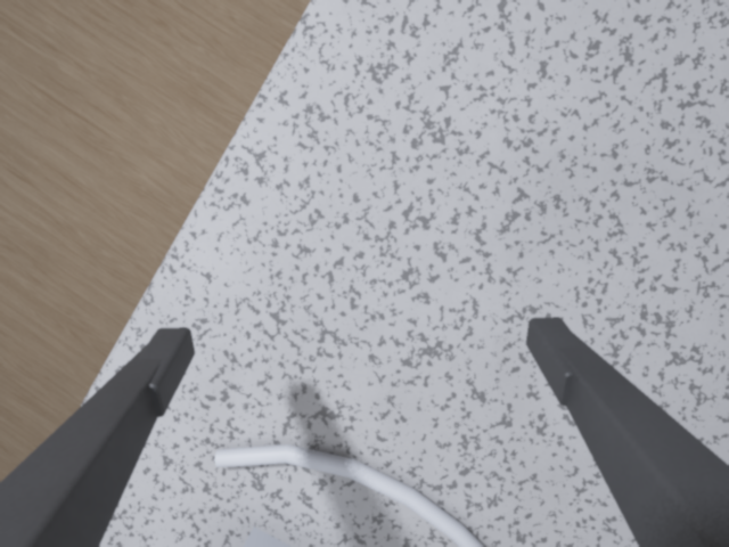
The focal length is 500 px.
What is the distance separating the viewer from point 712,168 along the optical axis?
156 mm

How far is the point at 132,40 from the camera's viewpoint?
0.941 meters

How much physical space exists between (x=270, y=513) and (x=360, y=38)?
0.581 feet

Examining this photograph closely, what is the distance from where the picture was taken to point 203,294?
0.184 metres

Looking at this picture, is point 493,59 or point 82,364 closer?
point 493,59

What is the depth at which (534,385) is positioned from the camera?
0.568 feet

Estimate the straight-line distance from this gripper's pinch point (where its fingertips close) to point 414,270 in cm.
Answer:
4.6

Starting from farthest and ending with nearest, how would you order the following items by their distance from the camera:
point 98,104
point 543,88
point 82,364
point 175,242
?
point 82,364
point 98,104
point 175,242
point 543,88

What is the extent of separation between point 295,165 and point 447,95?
0.056 m

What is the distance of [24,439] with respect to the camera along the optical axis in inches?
43.09

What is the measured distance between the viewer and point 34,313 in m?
1.048

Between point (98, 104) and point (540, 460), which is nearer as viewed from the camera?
point (540, 460)

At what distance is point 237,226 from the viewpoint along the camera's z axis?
0.587 ft

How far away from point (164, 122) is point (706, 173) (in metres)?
0.973

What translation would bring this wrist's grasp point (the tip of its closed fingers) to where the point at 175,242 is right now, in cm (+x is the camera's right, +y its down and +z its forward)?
(-6.9, -2.9, 4.9)

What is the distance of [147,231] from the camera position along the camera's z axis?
990 millimetres

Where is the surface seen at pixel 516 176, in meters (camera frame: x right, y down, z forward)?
(0.050, -0.032, 0.164)

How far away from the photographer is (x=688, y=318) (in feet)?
0.536

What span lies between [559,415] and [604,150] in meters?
0.090

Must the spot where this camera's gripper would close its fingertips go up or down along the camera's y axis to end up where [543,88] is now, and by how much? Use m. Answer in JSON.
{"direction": "up", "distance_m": 0.077}

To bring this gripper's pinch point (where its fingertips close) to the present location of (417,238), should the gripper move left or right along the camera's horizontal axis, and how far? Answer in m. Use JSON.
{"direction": "right", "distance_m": 0.019}

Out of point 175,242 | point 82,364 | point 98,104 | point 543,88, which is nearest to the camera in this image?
point 543,88

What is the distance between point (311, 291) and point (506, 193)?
7.5 centimetres

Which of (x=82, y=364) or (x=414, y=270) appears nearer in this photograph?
(x=414, y=270)

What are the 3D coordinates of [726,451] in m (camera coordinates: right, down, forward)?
(0.122, 0.060, 0.168)

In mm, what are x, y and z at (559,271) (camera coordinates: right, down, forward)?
(66, -1, 167)

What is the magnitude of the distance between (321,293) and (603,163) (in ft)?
0.339
